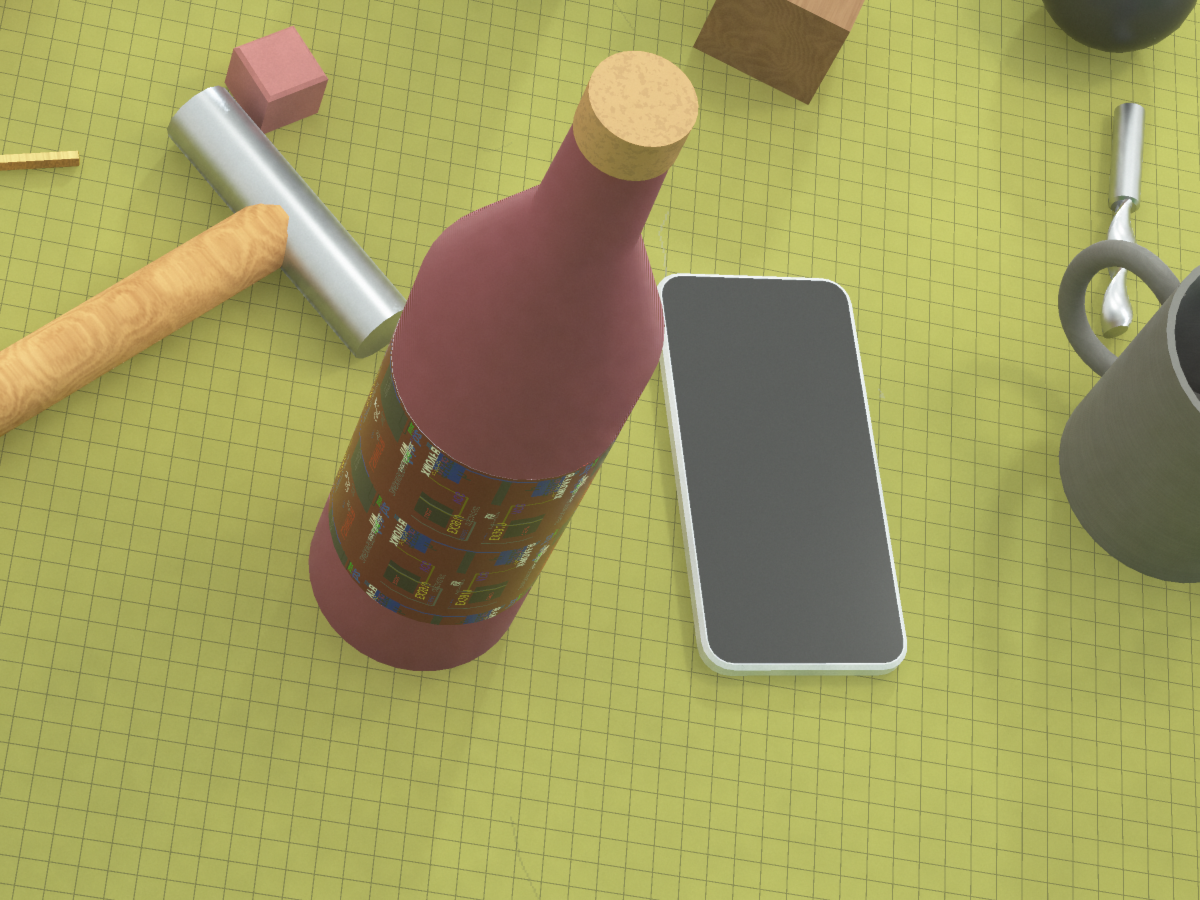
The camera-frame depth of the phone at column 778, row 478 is 43.2 inches.
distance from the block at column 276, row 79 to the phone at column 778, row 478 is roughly 9.2 inches
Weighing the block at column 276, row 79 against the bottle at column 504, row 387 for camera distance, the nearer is the bottle.
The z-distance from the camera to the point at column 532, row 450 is 35.0 inches.
